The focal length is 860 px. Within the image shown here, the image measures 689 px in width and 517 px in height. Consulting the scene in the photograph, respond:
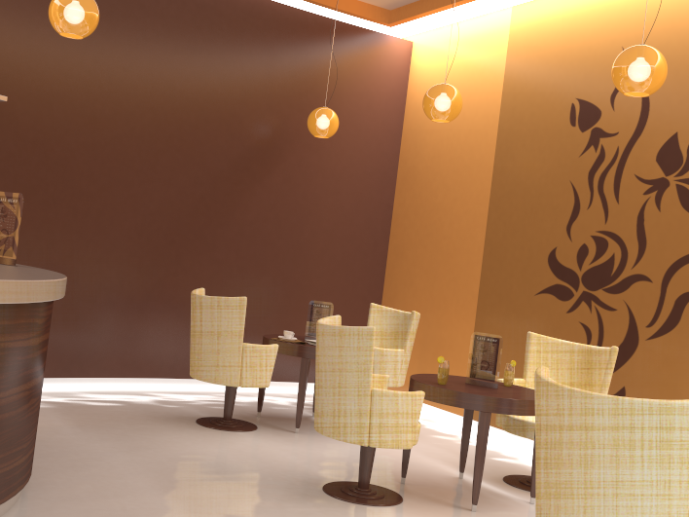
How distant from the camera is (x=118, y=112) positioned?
735 cm

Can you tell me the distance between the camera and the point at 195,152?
25.9 feet

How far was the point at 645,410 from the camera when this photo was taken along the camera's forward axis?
3094 millimetres

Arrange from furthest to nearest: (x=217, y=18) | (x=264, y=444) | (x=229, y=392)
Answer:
1. (x=217, y=18)
2. (x=229, y=392)
3. (x=264, y=444)

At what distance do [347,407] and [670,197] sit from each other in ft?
9.91

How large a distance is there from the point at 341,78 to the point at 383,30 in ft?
2.83

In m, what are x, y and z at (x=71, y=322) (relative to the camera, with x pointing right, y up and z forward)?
(-2.31, -0.54, 7.19)

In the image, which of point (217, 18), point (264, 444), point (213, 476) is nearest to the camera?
point (213, 476)

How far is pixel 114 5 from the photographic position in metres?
7.23

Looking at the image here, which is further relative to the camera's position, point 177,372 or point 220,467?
point 177,372

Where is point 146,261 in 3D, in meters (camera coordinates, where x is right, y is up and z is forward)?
(-1.78, -0.03, 7.66)

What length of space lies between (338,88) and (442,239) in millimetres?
1879

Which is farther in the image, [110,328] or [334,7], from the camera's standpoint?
[334,7]

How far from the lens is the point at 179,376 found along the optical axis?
7.97 meters

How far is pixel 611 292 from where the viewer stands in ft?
21.9

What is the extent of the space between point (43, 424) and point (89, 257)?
183cm

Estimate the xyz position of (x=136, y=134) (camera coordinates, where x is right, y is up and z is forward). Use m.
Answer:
(-1.83, 1.09, 7.49)

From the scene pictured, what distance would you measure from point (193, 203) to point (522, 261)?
3.00 m

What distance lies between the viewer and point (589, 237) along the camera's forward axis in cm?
692

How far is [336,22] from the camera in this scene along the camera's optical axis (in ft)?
28.7

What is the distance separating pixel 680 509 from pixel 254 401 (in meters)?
5.17

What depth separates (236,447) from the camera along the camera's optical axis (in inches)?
234

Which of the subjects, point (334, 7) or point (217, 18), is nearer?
point (217, 18)
